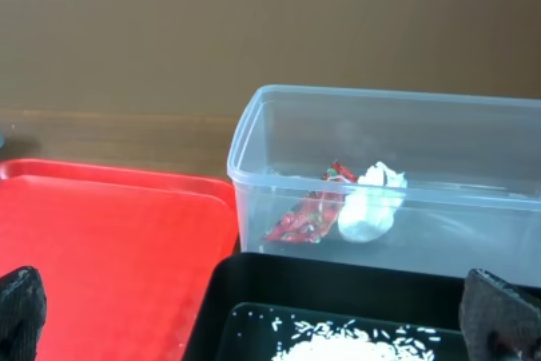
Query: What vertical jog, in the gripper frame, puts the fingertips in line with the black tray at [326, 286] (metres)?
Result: down: 0.160
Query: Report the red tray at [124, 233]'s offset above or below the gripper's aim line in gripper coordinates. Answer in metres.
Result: down: 0.179
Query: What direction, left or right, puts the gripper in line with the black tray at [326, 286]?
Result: right
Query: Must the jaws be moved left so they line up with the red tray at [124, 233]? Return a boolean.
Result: True
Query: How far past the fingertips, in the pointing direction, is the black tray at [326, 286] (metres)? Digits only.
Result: 0.164
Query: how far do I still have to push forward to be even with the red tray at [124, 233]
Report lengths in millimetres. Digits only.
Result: 249
